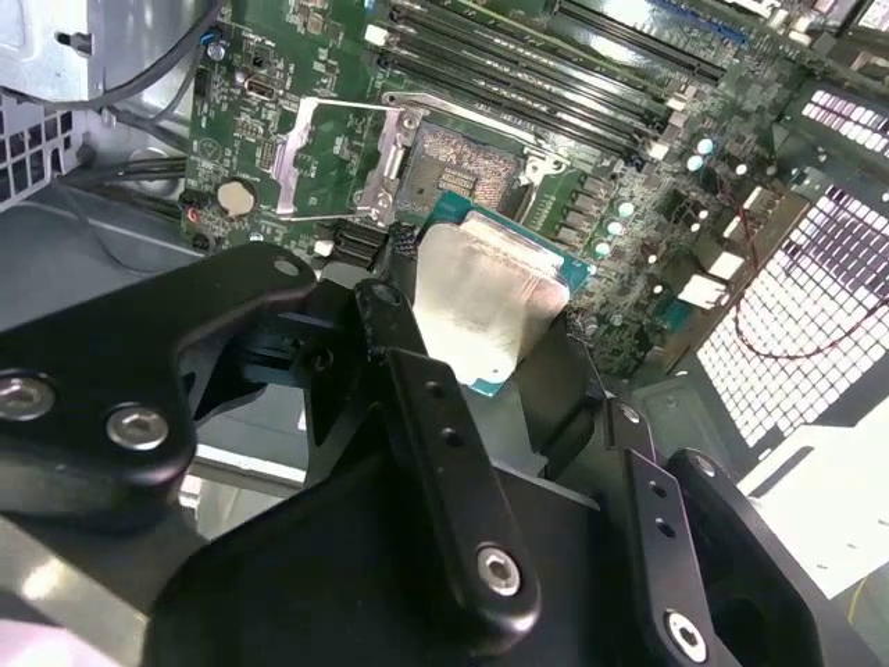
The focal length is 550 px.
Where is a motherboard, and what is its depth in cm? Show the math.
Pixel: (606, 124)
Edges: (216, 48), (759, 227)
Span in the image = √((759 − 216)² + (227 − 48)²) = 572 px
True span ≈ 29.6 cm
Depth = focal length × true span / span in the image = 550 × 29.6 / 572 = 28.5 cm
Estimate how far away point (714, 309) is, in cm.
31.7
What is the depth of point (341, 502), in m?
0.070
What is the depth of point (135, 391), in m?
0.064
